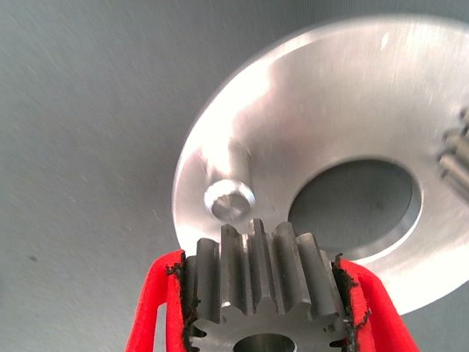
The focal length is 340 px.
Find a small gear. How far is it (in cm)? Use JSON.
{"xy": [262, 296], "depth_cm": 7.2}
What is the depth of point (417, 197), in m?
0.132
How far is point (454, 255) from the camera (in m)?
0.143
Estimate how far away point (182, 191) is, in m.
0.126
